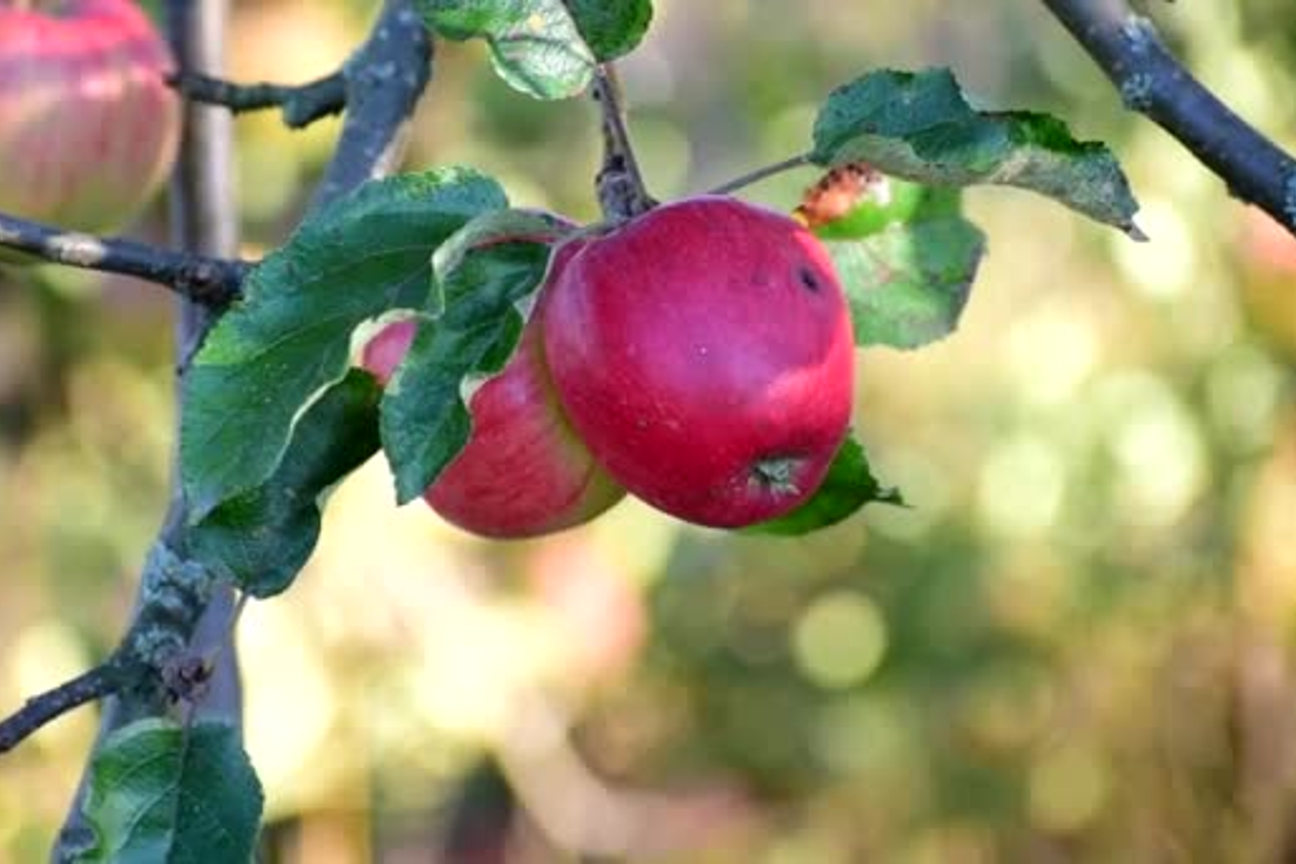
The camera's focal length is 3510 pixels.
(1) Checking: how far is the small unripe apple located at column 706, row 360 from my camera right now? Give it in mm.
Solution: 713
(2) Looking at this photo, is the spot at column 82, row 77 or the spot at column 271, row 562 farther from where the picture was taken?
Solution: spot at column 82, row 77
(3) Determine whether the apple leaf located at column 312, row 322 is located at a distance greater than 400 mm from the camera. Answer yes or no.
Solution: Yes.
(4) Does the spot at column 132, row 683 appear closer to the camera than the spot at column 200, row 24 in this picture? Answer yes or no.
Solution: Yes.
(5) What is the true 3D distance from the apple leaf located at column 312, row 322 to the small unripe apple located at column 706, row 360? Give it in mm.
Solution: 80
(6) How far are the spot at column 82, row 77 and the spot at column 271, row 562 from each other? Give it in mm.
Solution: 361
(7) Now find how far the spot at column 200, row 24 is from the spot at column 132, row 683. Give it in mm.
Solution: 355
